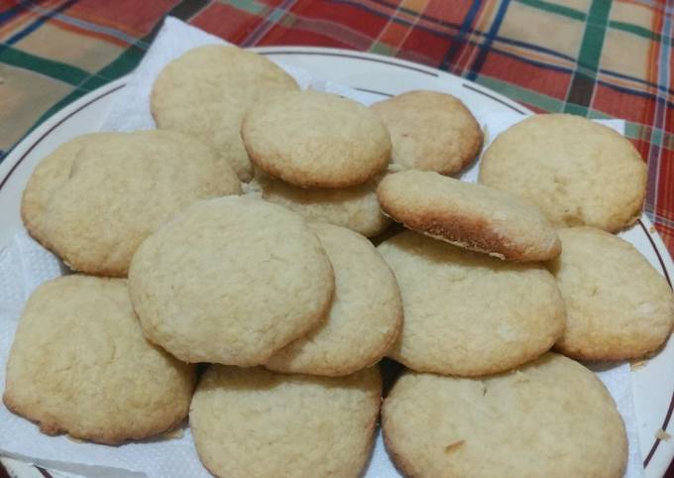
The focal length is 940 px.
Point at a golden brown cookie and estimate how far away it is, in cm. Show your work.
Pixel: (230, 282)
Endpoints: (131, 296), (331, 268)
Apparent size = sqrt((331 - 131)^2 + (296 - 268)^2) = 202 px
True size ≈ 6.3 cm
Distance from the camera = focal length * true size / apparent size = 940 * 6.3 / 202 = 29.3 cm
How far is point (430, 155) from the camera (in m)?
0.382
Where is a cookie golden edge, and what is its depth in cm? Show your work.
Pixel: (464, 230)
Endpoints: (379, 200), (553, 258)
Apparent size = sqrt((553 - 379)^2 + (258 - 200)^2) = 183 px
True size ≈ 6.1 cm
Distance from the camera = focal length * true size / apparent size = 940 * 6.1 / 183 = 31.3 cm
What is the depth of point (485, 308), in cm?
31.5
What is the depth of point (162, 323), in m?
0.293
